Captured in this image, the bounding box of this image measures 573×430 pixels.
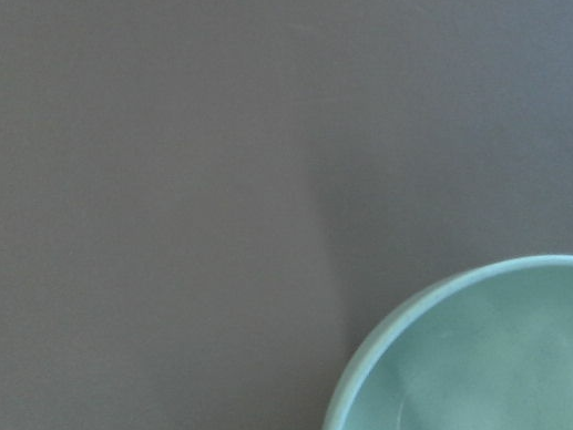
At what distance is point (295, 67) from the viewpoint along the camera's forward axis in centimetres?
19.2

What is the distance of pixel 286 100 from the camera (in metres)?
0.192

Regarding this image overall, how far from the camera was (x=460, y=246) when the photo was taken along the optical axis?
0.641ft

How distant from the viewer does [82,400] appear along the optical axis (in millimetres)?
190

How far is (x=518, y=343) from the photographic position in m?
0.191

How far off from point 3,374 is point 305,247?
0.119 m

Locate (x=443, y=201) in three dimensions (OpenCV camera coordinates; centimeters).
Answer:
(5.9, -0.5, 19.5)

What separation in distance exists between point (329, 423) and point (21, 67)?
6.72 inches

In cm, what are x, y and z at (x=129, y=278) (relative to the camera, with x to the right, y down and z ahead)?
(-5.8, 2.3, 19.0)

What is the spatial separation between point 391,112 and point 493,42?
0.156ft

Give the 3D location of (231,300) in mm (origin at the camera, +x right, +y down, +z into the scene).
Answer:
(-21, 32, 192)

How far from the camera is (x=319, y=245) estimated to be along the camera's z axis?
193 mm

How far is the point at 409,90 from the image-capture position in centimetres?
19.4

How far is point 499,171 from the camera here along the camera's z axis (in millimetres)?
196

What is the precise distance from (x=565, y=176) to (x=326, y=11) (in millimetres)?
110

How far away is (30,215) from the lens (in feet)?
0.616

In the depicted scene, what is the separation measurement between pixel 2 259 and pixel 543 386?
0.205 meters

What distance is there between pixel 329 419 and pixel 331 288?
0.046 metres
